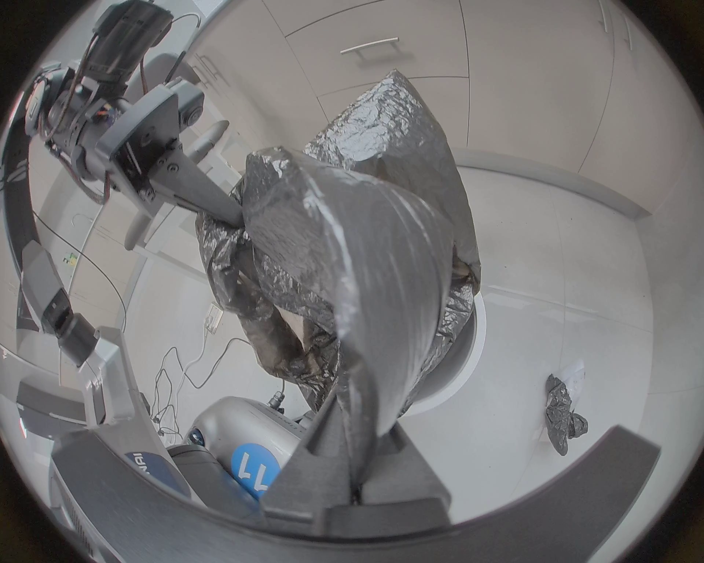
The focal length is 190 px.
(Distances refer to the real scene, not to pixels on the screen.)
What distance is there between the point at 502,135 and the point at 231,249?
68.4cm

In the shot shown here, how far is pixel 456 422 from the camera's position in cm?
33.0

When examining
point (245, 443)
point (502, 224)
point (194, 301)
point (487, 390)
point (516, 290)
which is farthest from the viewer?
point (194, 301)

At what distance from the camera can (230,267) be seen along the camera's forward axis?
0.117 metres

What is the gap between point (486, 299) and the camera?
0.405 meters

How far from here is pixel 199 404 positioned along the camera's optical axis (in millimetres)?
563

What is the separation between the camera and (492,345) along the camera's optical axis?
36.5 cm

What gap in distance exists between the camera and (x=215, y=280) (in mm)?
115

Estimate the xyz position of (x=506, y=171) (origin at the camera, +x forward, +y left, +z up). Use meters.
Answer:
(0.497, -0.541, 0.388)

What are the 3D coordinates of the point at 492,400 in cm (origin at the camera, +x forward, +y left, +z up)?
(32.0, -31.2, -26.3)

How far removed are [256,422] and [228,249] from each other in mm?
285

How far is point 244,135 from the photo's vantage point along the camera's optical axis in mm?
674

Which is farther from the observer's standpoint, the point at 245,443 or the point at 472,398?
the point at 472,398

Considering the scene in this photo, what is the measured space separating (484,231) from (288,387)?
711 mm

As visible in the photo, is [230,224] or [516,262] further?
[516,262]

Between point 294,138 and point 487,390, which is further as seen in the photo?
point 294,138

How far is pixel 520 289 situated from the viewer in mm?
381

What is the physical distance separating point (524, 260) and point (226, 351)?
1001mm

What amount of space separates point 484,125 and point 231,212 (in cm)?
64.4

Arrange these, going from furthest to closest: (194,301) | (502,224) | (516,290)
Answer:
(194,301) → (502,224) → (516,290)

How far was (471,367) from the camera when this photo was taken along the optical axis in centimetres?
17.8

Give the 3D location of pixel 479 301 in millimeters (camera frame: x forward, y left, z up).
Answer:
(198, -149, -23)

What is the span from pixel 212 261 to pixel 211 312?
2.632 ft
